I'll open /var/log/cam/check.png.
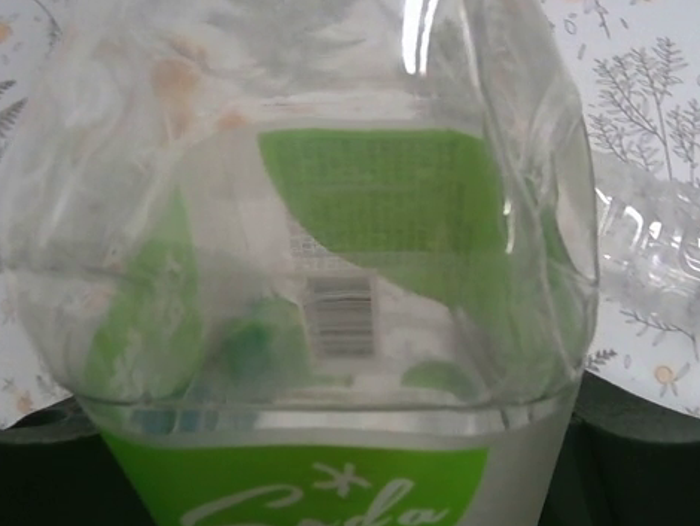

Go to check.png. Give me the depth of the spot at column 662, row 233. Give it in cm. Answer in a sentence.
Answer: That's 30.5cm.
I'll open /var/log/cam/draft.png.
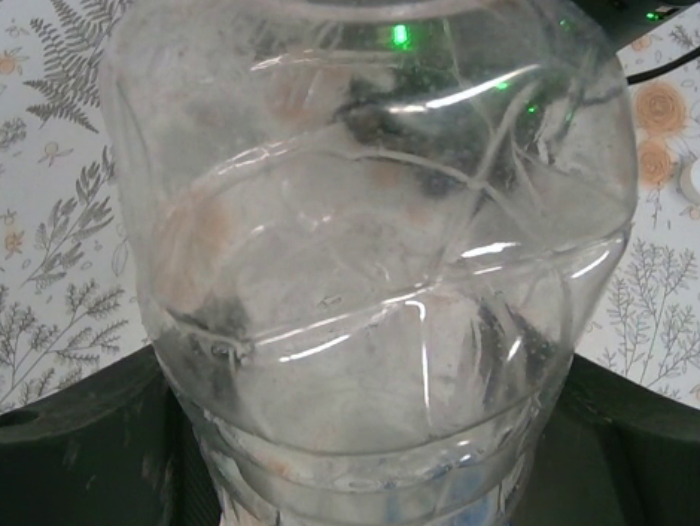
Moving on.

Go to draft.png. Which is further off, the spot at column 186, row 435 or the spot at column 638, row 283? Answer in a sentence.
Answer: The spot at column 638, row 283 is farther.
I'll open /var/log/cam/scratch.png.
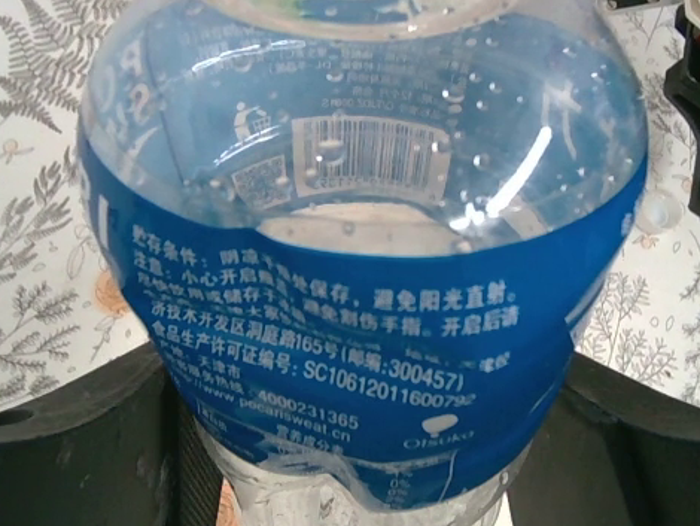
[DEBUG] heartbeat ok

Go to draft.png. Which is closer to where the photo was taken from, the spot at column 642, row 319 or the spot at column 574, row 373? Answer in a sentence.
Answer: The spot at column 574, row 373 is in front.
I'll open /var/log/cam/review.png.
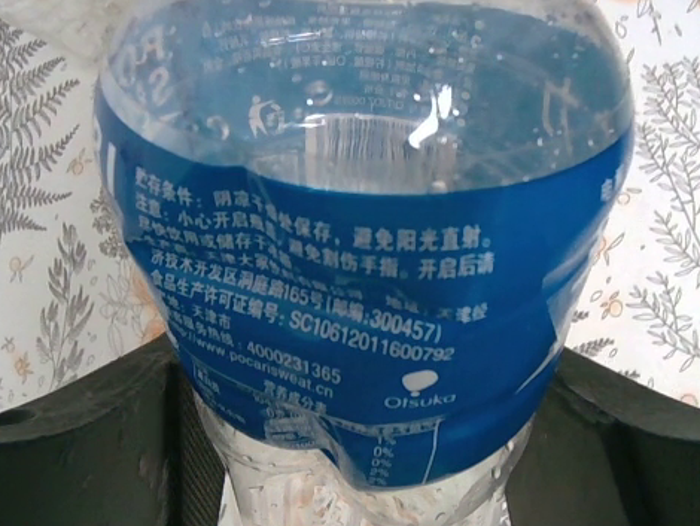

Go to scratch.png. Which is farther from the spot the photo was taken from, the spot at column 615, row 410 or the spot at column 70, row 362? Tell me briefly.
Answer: the spot at column 70, row 362
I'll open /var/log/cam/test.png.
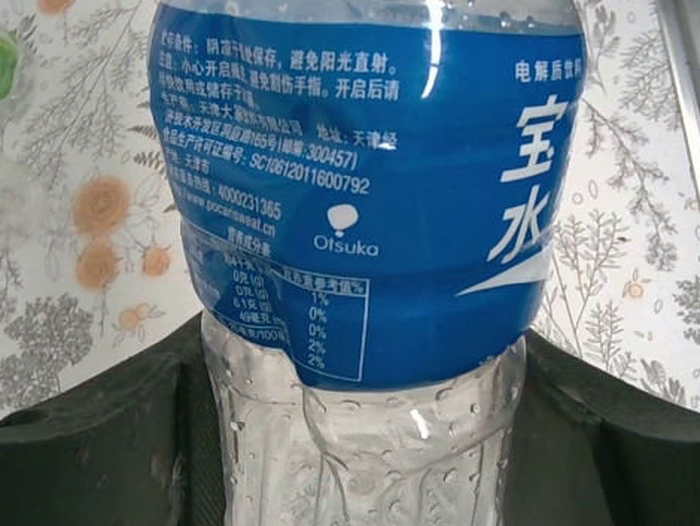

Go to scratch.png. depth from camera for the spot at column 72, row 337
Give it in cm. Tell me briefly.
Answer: Somewhere near 34.1cm.
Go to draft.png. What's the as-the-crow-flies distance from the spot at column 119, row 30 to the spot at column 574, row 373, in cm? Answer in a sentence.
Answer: It's about 38.4cm.
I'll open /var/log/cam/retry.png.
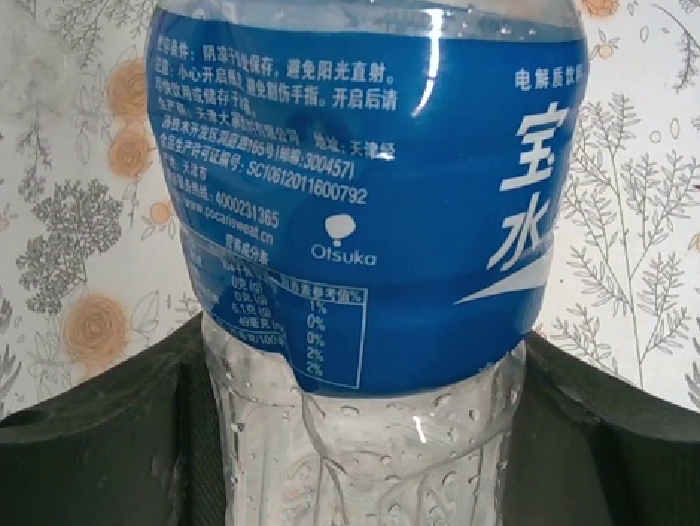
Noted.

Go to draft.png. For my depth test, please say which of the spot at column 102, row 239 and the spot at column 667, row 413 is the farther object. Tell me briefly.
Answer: The spot at column 102, row 239, by depth.
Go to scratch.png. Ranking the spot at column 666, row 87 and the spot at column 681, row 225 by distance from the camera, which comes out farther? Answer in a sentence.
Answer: The more distant is the spot at column 681, row 225.
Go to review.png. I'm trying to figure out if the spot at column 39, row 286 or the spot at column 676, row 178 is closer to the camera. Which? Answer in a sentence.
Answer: The spot at column 676, row 178 is closer to the camera.
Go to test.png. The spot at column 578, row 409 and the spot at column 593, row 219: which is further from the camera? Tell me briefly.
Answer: The spot at column 593, row 219.
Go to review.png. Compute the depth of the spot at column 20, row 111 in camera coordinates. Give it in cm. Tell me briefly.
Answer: Maybe 37.6cm.
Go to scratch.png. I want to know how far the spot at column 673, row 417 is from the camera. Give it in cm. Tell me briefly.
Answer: Approximately 7.3cm.
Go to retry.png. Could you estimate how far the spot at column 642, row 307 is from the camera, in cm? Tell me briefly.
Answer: Maybe 30.4cm.
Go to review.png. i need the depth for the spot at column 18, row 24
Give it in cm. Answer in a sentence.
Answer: It's about 30.0cm away.
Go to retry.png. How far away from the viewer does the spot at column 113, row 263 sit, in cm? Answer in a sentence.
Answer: The spot at column 113, row 263 sits about 34.6cm away.
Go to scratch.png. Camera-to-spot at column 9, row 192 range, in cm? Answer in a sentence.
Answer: The camera is 35.5cm from the spot at column 9, row 192.
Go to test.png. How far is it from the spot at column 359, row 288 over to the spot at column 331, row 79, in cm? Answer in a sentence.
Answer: It's about 2.4cm.
